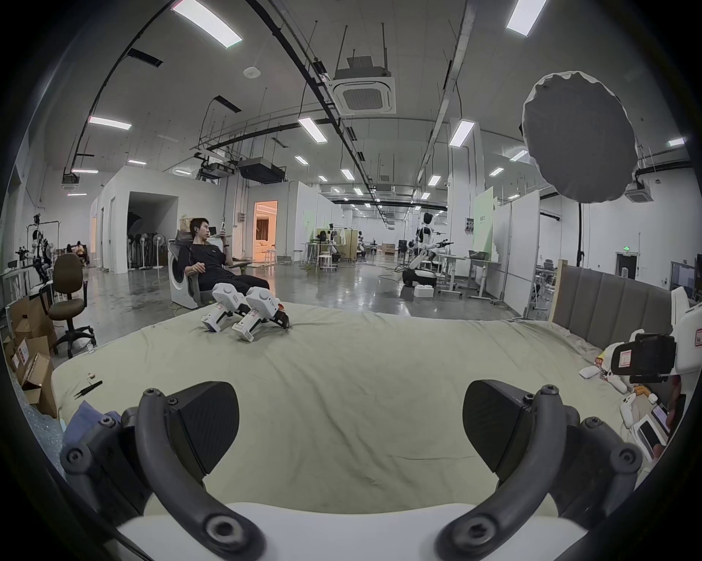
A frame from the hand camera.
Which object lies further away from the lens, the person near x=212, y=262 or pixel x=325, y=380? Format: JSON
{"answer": "person near x=212, y=262"}
